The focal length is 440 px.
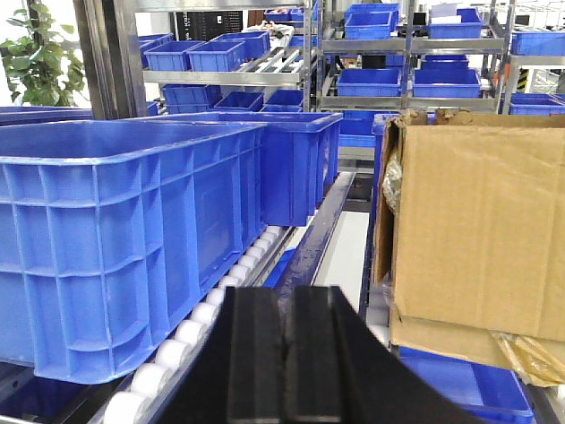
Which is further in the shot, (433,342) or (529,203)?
(433,342)

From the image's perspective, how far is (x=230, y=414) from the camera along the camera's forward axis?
0.07m

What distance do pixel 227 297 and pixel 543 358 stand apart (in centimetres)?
32.5

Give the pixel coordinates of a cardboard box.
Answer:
(479, 230)

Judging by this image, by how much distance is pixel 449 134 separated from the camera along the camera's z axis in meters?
0.33

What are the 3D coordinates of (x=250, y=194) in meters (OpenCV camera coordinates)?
(-0.043, -0.024, 0.600)

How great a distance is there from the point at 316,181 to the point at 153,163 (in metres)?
0.46

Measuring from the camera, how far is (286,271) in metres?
0.48

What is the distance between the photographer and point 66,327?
307mm

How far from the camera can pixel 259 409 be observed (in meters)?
0.07

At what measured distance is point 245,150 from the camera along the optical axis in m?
0.56

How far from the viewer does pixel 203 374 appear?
0.08m

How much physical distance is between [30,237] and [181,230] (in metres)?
0.13

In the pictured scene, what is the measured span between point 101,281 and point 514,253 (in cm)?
29.3

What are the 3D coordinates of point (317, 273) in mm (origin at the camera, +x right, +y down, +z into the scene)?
(38, 67, 487)

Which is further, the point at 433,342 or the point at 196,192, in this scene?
the point at 196,192

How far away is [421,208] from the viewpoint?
34.5cm

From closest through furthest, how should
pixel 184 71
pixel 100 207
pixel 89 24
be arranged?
1. pixel 100 207
2. pixel 89 24
3. pixel 184 71

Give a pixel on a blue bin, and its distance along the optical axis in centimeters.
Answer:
(122, 240), 31.8 centimeters
